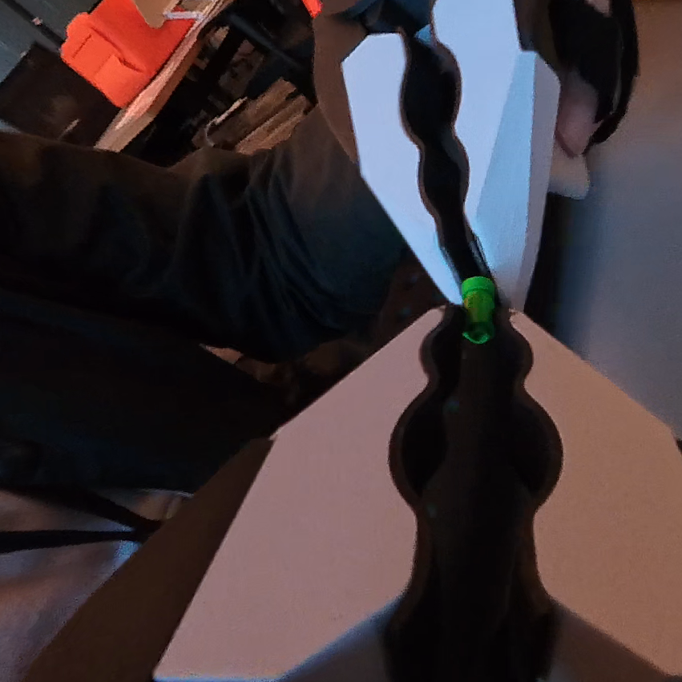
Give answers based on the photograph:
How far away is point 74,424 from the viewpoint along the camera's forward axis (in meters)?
0.373

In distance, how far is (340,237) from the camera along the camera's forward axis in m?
0.377

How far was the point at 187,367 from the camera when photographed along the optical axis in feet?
1.380

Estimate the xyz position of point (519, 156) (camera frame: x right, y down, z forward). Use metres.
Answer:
(0.045, -0.045, 0.154)

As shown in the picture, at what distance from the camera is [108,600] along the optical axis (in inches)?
3.07

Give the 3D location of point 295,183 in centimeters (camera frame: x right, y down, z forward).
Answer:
(-2.1, -9.0, 39.4)

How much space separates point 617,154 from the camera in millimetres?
287

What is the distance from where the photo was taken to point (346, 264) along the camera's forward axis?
389 mm

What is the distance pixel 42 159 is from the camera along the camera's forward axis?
1.449 feet

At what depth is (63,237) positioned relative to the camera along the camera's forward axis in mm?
429

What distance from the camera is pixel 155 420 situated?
0.392 m
